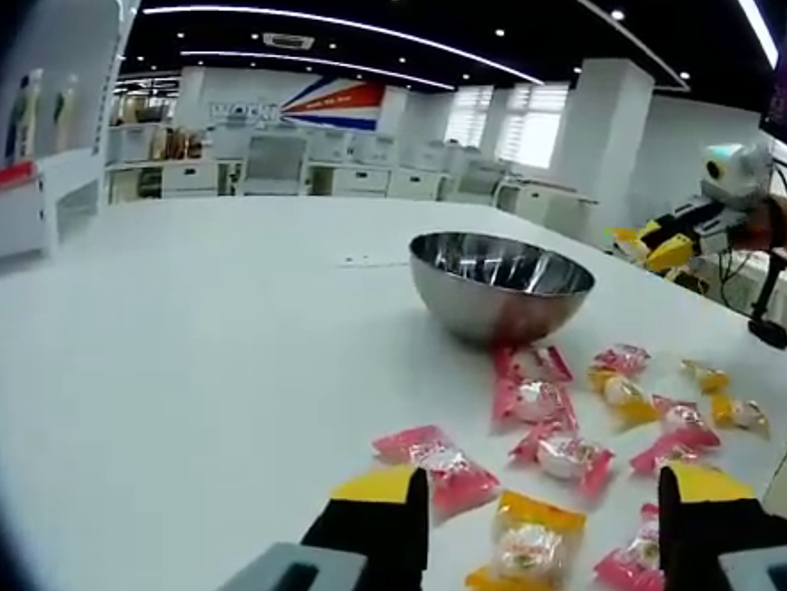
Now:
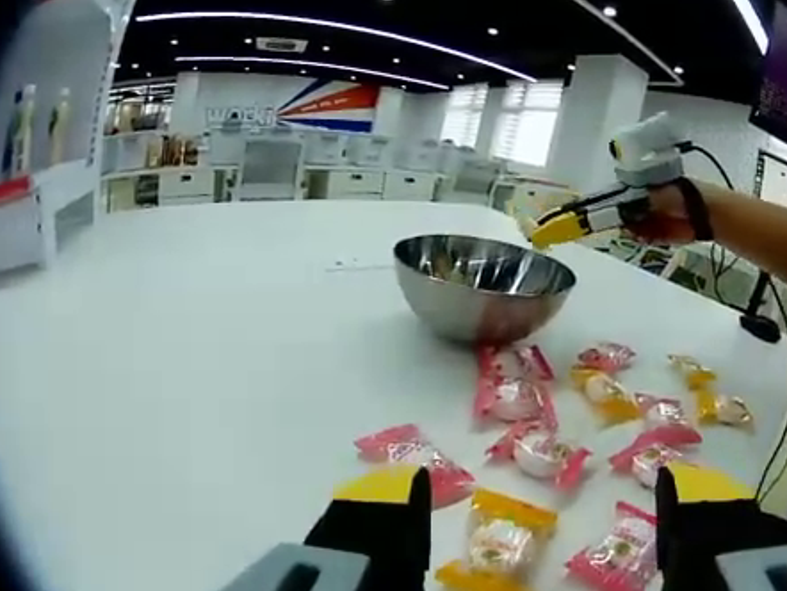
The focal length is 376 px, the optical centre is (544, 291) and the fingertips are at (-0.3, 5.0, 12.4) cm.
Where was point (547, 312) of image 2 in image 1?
[565, 312]
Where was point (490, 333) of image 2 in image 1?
[508, 333]
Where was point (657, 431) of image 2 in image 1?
[677, 433]
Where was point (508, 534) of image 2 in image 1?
[538, 539]
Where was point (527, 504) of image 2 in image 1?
[553, 507]
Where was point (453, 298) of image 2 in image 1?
[470, 296]
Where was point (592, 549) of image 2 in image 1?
[621, 551]
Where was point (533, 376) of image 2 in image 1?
[552, 377]
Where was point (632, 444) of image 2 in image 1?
[653, 446]
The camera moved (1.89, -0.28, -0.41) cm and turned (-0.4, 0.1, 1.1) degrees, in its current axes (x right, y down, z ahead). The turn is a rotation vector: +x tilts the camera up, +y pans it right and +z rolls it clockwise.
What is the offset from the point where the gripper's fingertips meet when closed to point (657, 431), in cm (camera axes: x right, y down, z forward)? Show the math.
Same point in image 1: (677, 433)
Lens distortion: too large to triangulate
Estimated depth ≈ 29.8 cm
Right of the camera ≈ 9.8 cm
Down from the camera ≈ 12.1 cm
Offset = (right, down, depth) − fingertips = (9.8, 12.1, 29.8) − (-0.3, 5.0, 12.4) = (10.1, 7.1, 17.4) cm
Between the fingers? no
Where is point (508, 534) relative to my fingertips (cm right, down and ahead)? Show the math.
Same point in image 1: (538, 539)
Lens distortion: too large to triangulate
Estimated depth ≈ 17.1 cm
Right of the camera ≈ -2.0 cm
Down from the camera ≈ 13.1 cm
Offset = (right, down, depth) − fingertips = (-2.0, 13.1, 17.1) − (-0.3, 5.0, 12.4) = (-1.7, 8.1, 4.7) cm
Between the fingers? no
